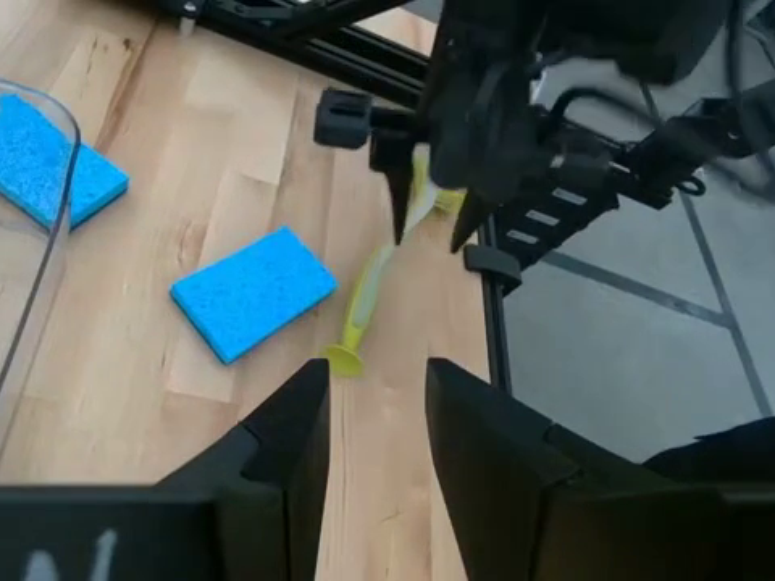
Give the horizontal offset in the image from the fingertips to the blue sponge at 15,152. No need to be exact.
=> 22 centimetres to the left
wrist view, how much up or down to line the jaws with the blue sponge at 15,152? No need to be exact.
=> 3 centimetres up
What's the approach-axis offset to the blue sponge at 15,152 from the fingertips? No need to be exact.
=> 25 centimetres
